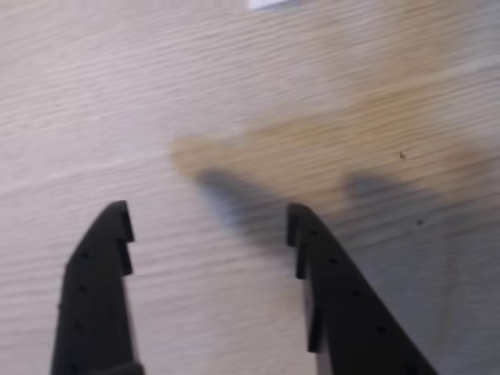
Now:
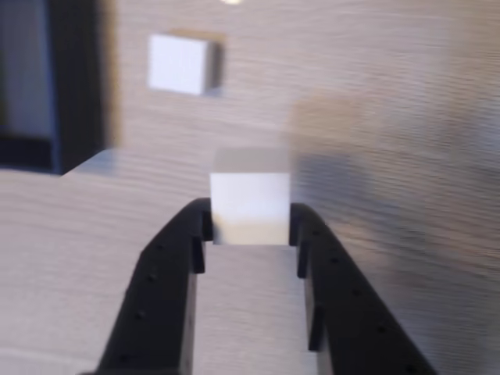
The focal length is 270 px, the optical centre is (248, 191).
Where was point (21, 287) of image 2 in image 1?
out of view
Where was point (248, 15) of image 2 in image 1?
out of view
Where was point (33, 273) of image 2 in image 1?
out of view
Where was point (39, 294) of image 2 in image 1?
out of view
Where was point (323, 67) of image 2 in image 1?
[37, 64]
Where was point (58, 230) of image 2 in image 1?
out of view
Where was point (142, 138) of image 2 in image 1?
out of view
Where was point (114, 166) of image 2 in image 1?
out of view
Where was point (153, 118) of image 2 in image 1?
out of view
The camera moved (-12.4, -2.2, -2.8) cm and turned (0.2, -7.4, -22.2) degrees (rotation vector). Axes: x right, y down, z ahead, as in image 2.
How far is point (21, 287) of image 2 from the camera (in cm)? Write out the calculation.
In image 1: out of view, so can't triangulate
Depth by eye ≈ 25.3 cm
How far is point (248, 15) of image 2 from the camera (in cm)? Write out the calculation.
In image 1: out of view, so can't triangulate
Depth by eye ≈ 20.7 cm
